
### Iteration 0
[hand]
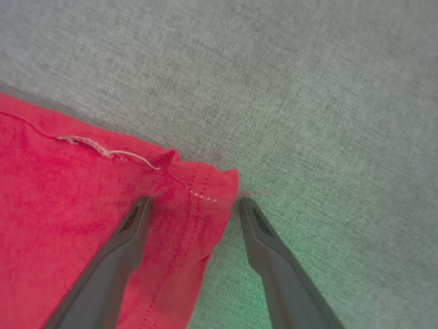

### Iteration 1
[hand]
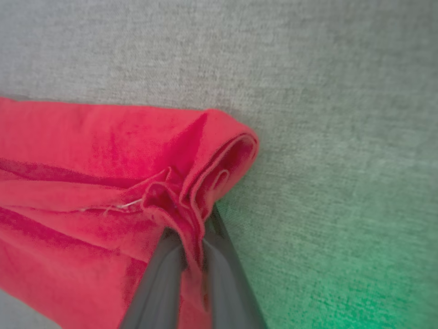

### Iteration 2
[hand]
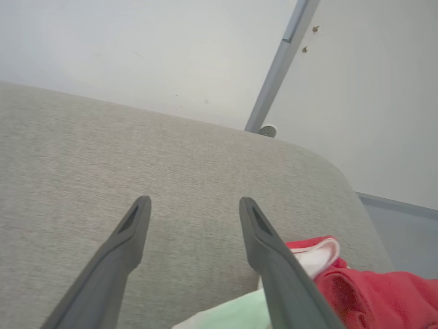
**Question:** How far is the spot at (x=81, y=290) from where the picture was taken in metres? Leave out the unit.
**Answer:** 0.057

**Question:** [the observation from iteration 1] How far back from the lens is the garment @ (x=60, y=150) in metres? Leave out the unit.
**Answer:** 0.100

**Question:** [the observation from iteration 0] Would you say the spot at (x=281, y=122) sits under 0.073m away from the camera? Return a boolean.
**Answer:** False

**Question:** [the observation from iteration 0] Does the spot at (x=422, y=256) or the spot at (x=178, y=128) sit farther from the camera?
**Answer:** spot at (x=422, y=256)

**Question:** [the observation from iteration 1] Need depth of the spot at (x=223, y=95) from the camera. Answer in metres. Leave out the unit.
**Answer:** 0.088

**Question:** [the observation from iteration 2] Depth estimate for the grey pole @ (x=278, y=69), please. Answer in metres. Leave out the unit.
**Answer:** 0.469

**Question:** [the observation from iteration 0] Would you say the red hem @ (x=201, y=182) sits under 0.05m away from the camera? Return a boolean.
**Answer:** False

